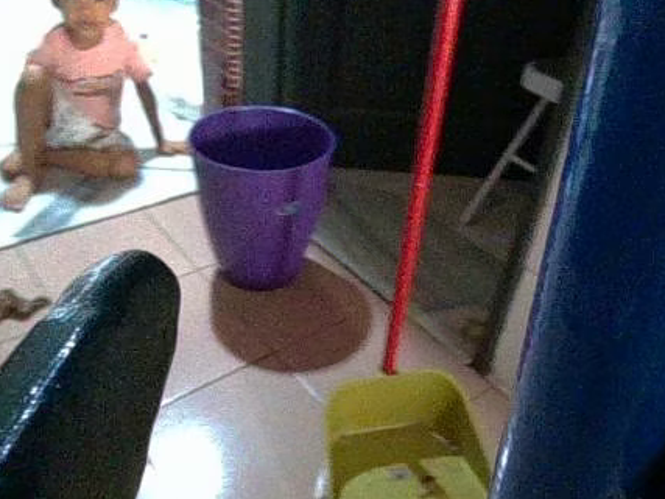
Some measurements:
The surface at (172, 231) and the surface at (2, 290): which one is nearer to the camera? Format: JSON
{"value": "surface at (2, 290)"}
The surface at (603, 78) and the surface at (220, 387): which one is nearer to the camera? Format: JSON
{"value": "surface at (603, 78)"}
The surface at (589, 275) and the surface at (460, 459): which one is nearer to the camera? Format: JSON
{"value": "surface at (589, 275)"}
